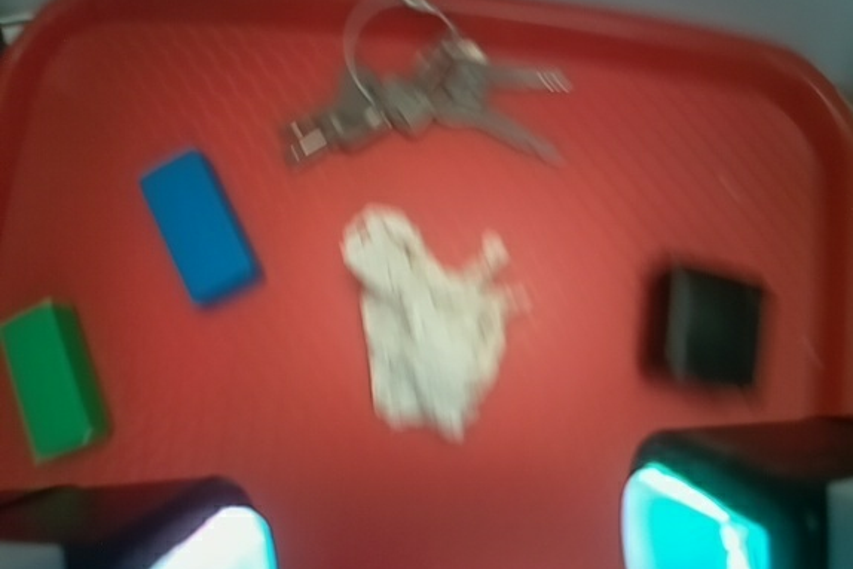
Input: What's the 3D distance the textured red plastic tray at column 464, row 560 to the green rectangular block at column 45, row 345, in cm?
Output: Best guess: 19.1 cm.
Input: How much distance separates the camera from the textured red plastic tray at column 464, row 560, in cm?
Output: Approximately 19.3 cm.
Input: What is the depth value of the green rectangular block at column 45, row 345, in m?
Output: It's 0.189 m away.
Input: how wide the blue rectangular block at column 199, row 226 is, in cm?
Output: About 2.9 cm, judging by the image.
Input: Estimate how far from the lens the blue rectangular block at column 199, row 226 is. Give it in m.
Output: Roughly 0.189 m from the viewpoint.
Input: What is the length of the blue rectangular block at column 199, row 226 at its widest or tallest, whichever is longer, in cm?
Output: I'd say 5.9 cm.
